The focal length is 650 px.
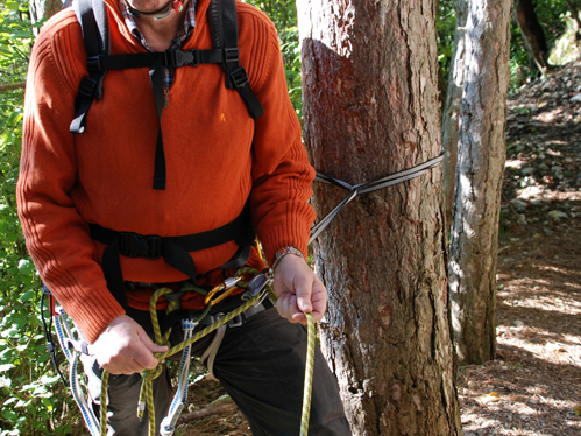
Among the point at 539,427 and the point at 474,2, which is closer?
the point at 539,427

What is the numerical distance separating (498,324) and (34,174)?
454 cm

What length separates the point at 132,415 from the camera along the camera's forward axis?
2170mm

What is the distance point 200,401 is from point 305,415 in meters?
2.84

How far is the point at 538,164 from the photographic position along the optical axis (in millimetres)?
9340

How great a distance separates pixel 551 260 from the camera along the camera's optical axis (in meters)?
7.09

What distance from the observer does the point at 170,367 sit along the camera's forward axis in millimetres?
2570

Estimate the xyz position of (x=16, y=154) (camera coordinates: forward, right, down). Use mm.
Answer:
(3614, -1534, -357)

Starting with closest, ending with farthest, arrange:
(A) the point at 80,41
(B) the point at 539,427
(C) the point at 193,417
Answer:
(A) the point at 80,41, (B) the point at 539,427, (C) the point at 193,417

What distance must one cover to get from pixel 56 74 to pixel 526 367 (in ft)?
12.7

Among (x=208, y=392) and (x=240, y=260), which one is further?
(x=208, y=392)

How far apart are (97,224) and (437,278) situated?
1290 millimetres

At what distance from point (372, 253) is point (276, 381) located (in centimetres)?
64

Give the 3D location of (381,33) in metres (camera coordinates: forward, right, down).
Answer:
(2.24, 0.32, -0.64)

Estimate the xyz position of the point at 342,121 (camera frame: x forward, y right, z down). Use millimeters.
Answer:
(2359, 190, -350)

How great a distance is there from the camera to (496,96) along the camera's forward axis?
4.54 m

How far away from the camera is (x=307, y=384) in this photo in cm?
186

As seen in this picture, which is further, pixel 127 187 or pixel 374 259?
pixel 374 259

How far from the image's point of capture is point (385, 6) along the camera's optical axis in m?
2.22

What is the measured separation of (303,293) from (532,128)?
9.38 m

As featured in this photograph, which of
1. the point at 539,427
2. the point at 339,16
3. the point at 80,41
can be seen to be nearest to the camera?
the point at 80,41

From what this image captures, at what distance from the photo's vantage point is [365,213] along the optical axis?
2.41m

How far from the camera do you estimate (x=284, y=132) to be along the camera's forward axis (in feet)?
6.63
